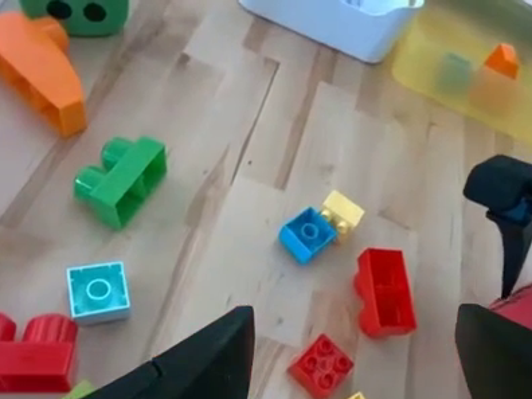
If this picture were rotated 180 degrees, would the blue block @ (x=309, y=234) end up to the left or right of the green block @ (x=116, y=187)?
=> left
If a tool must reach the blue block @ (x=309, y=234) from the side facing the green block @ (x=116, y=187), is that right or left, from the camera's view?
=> left
